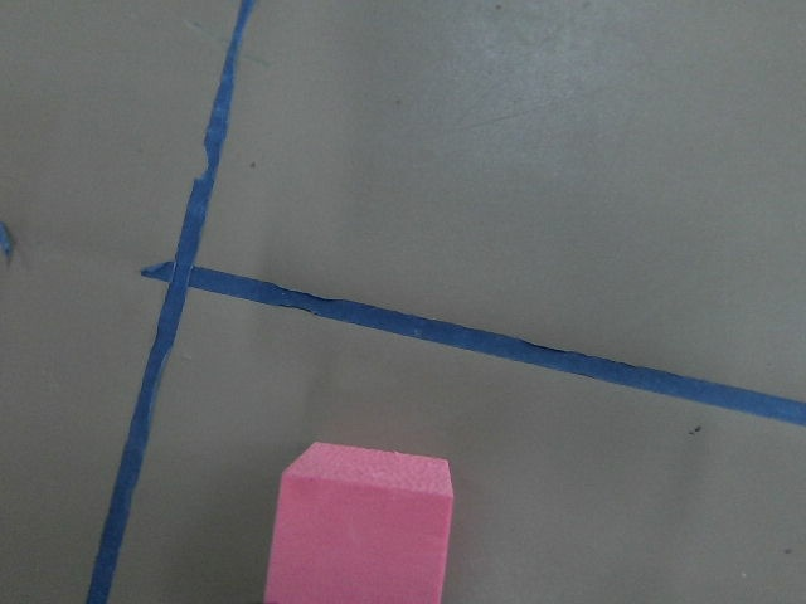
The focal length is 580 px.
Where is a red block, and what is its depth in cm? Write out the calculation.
Pixel: (363, 522)
Opposite edges: (274, 520), (448, 541)
Apparent size = sqrt((448 - 274)**2 + (541 - 520)**2) = 175 px
Actual size ~ 5.9 cm
Distance = focal length * actual size / apparent size = 580 * 5.9 / 175 = 19.6 cm
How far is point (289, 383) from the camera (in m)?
0.266
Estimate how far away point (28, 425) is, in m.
0.269
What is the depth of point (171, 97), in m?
0.277
